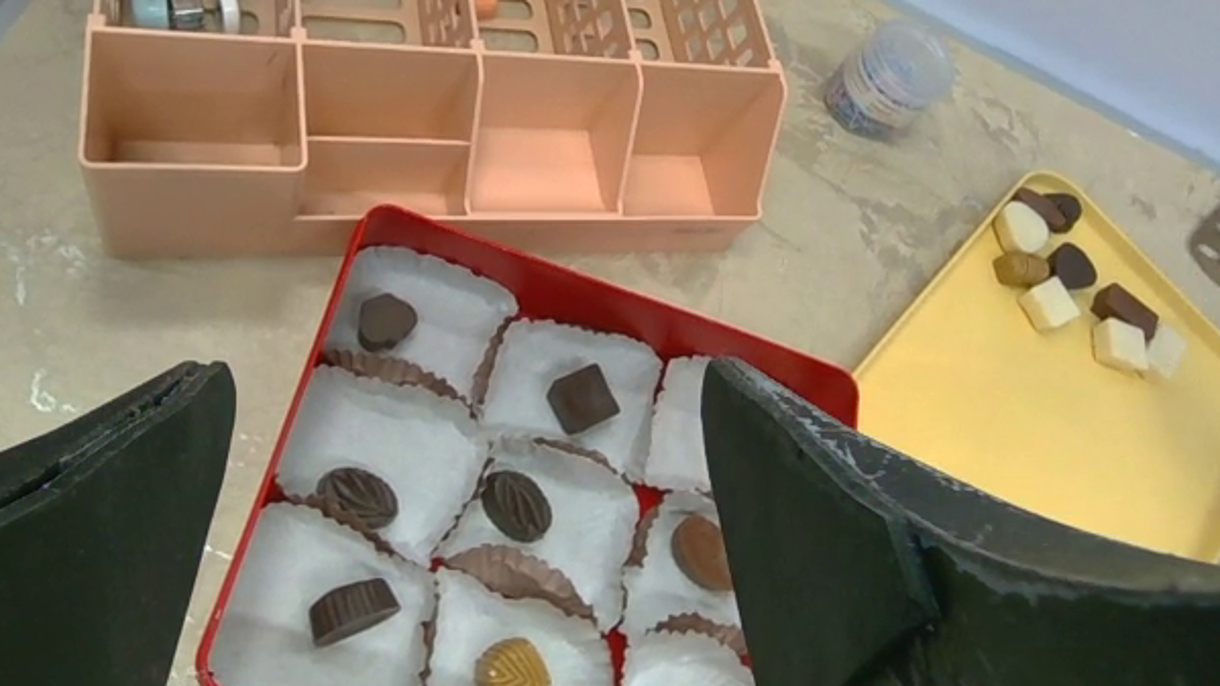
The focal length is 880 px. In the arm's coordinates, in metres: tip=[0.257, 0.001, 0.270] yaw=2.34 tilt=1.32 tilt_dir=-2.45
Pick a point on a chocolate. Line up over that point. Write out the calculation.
Chocolate: at (355, 605)
Where the gripper would land: (320, 560)
Gap right in the image: about 0.015 m
Gap up in the image: about -0.017 m
Image right, in the arm's axes = (cos(yaw), sin(yaw)) = (cos(2.34), sin(2.34)) = (-0.696, 0.718)
Image up, in the arm's axes = (-sin(yaw), cos(yaw)) = (-0.718, -0.696)
Move = gap right * image right + gap up * image up = 0.015 * (-0.696, 0.718) + (-0.017) * (-0.718, -0.696) = (0.002, 0.023) m
Target = tip + move = (0.257, 0.001) + (0.002, 0.023) = (0.259, 0.024) m
Length of the move = sqrt(0.002^2 + 0.023^2) = 0.023 m
Lined up to begin with (within 0.02 m)? 0.023 >= 0.02, so no
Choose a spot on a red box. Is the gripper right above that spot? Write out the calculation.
Red box: at (565, 296)
Where the gripper would land: (320, 560)
Gap right in the image: about 0.100 m
Gap up in the image: about 0.119 m
Image right, in the arm's axes = (cos(yaw), sin(yaw)) = (cos(2.34), sin(2.34)) = (-0.696, 0.718)
Image up, in the arm's axes = (-sin(yaw), cos(yaw)) = (-0.718, -0.696)
Move = gap right * image right + gap up * image up = 0.100 * (-0.696, 0.718) + 0.119 * (-0.718, -0.696) = (-0.155, -0.011) m
Target = tip + move = (0.257, 0.001) + (-0.155, -0.011) = (0.102, -0.010) m
Length of the move = sqrt((-0.155)^2 + (-0.011)^2) = 0.155 m
Lined up (within 0.02 m)? 0.155 >= 0.02, so no
